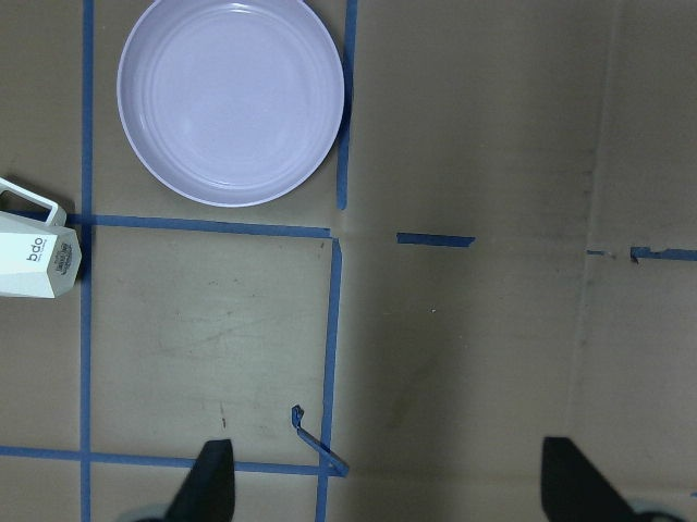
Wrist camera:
Which side of centre, right or left, is the only one the cup is present in?
left
Which way should the gripper drift, right or left, to steer clear of the thin handle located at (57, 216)?
right
Drag the cup horizontally toward the nearest side edge of the frame. Which of its sides is at the back, left or right?
right
To make more packing room between the gripper and the thin handle, which direction should the thin handle be pushed, as seen from the camera, right or left?
left
A card covers exactly one half of the image, right or left. Which half must it be if the plate located at (231, 86) is showing?
right
